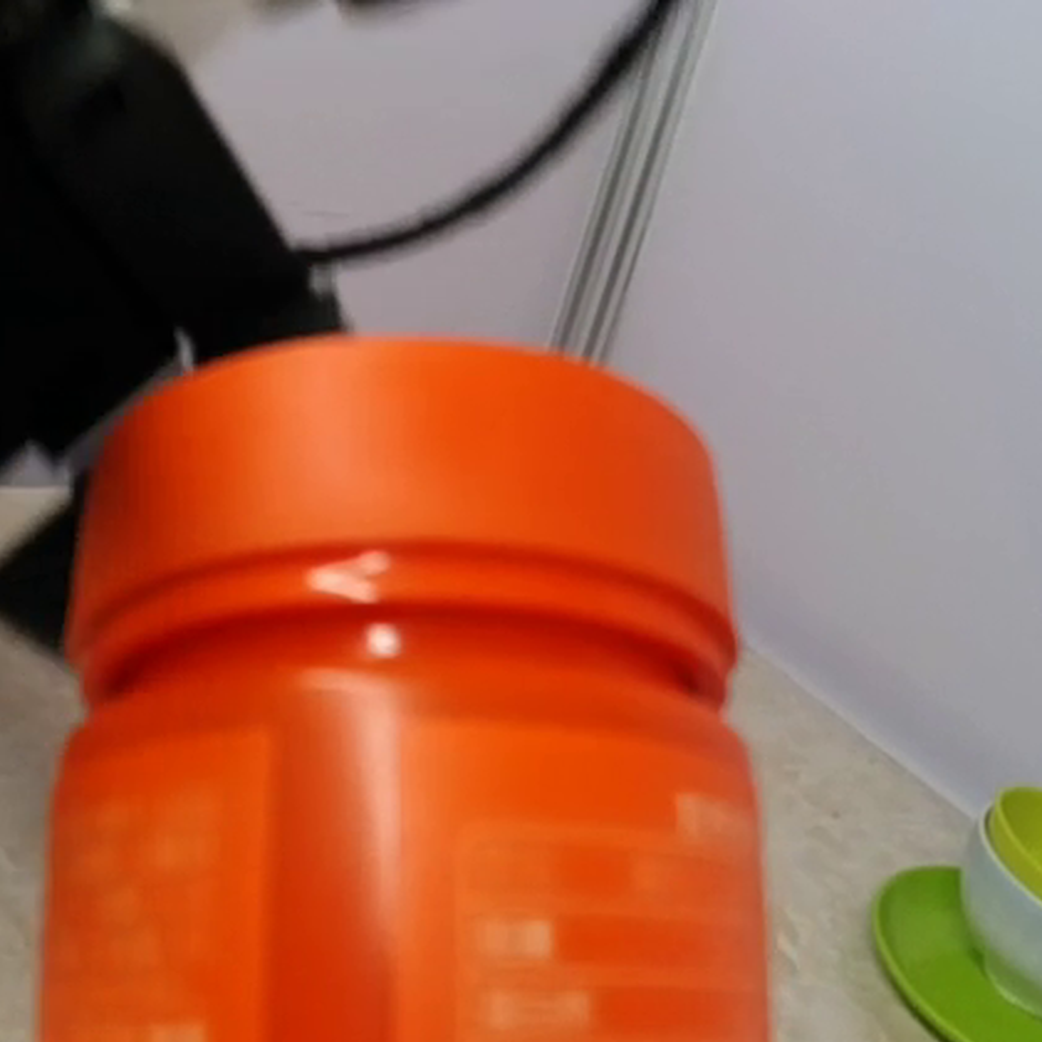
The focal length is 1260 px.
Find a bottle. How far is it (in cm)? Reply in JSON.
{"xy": [407, 917], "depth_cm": 6.5}
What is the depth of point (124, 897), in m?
0.072
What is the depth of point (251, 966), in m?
0.065
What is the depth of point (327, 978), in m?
0.064
